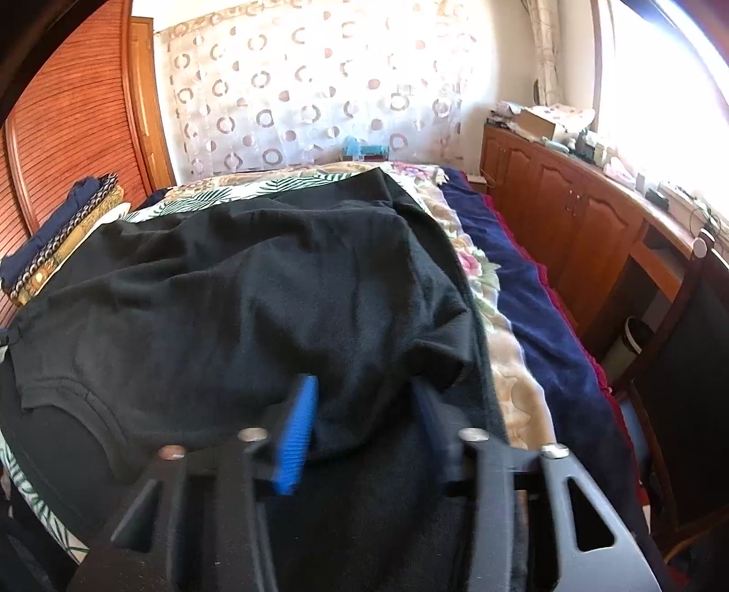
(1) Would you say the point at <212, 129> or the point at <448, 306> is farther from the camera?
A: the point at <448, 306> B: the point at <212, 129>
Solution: B
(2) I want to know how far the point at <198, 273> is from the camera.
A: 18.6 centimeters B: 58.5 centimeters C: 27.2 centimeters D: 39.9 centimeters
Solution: A
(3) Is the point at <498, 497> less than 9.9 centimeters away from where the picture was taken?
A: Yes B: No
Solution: A
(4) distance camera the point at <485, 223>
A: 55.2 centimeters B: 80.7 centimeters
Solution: B
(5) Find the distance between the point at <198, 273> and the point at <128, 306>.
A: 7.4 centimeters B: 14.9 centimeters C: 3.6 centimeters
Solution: A
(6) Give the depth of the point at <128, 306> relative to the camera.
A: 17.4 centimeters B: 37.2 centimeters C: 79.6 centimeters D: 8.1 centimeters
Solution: A
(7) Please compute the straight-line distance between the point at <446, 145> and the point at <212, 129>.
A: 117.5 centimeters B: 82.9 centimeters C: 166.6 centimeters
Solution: C
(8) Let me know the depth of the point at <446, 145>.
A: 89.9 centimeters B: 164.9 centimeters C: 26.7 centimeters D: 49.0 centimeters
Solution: B
